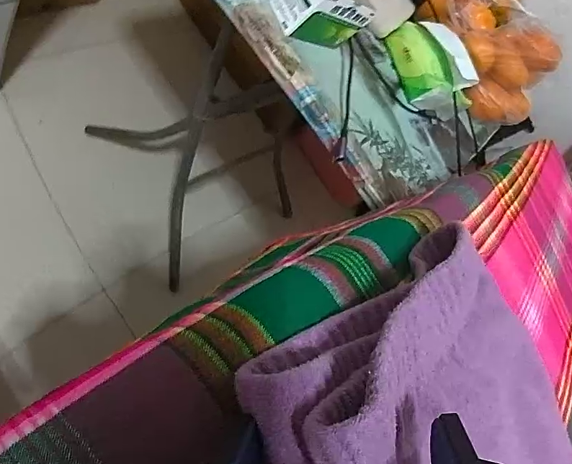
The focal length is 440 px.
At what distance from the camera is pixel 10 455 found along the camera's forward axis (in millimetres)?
84

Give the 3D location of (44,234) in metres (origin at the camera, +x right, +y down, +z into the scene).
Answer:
(-0.470, -0.013, 0.773)

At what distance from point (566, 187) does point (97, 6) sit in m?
1.213

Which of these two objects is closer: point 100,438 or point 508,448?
point 100,438

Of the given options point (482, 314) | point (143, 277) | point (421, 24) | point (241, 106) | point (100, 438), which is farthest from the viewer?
point (143, 277)

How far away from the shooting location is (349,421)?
11.0 centimetres

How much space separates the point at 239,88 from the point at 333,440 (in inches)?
48.53

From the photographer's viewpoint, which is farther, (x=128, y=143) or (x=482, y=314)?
(x=128, y=143)

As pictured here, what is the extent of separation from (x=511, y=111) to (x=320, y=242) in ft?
2.135

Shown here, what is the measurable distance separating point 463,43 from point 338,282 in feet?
2.058

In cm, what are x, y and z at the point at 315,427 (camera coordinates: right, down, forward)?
(0.7, 5.2, 11.1)

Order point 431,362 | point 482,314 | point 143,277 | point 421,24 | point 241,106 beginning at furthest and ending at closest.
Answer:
point 143,277 → point 241,106 → point 421,24 → point 482,314 → point 431,362

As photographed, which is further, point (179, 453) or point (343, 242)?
point (343, 242)

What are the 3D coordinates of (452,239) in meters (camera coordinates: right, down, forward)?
(0.076, 0.002, 0.193)

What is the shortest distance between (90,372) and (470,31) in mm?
730

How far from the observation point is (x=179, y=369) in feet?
0.396

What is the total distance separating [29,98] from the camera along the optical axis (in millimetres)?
852

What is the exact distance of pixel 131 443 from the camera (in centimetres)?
10.2

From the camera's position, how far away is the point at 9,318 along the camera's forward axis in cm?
67.1

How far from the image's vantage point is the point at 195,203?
1.006 metres

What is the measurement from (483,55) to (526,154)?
0.973 feet

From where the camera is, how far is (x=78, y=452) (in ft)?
0.307

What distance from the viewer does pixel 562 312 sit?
321 mm
